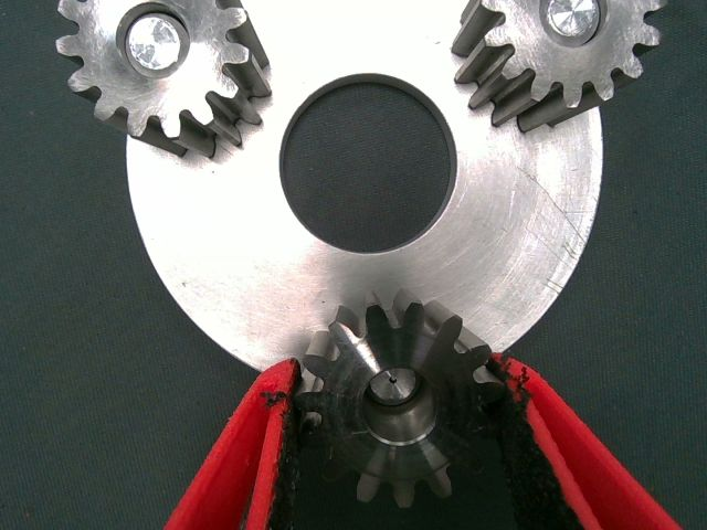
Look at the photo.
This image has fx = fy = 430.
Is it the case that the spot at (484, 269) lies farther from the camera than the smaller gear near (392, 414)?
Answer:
yes
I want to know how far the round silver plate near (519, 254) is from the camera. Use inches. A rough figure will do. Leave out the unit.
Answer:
5
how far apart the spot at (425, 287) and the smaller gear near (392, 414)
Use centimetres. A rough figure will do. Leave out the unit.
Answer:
5
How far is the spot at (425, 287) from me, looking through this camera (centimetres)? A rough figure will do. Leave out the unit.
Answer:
13
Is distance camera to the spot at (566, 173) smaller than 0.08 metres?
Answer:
no
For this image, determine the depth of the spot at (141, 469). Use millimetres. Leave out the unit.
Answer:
136
